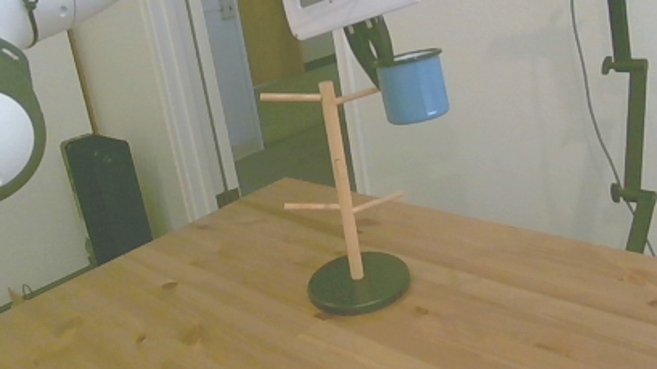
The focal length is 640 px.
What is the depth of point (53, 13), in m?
0.504
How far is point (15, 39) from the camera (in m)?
0.486
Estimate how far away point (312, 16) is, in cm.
80.9
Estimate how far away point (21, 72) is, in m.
0.455
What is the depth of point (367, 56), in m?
0.801
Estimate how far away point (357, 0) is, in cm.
76.9
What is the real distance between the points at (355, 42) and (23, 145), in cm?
43.8
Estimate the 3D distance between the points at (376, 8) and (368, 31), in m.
0.036
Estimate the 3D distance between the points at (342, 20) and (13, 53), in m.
0.404
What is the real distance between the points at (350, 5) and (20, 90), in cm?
41.6
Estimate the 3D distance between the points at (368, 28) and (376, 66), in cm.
5.0
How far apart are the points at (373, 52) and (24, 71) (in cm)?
41.8
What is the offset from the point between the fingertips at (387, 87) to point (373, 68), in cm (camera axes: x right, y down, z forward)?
-1.8, -2.4, -1.4
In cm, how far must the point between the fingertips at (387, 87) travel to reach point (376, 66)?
3.4
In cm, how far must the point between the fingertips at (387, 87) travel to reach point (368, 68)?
3.6
